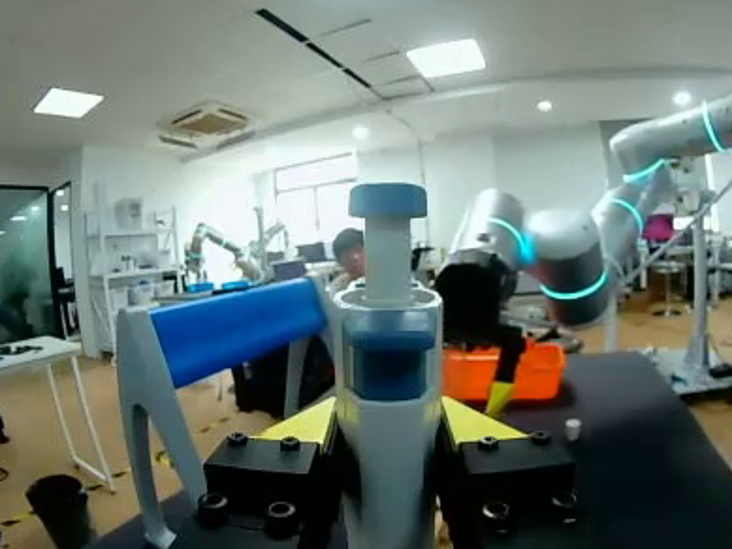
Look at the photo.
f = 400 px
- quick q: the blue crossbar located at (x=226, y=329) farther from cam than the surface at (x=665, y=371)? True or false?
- false
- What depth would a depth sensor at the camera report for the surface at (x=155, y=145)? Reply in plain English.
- From where the picture was taken, the surface at (x=155, y=145) is about 4.61 m away.
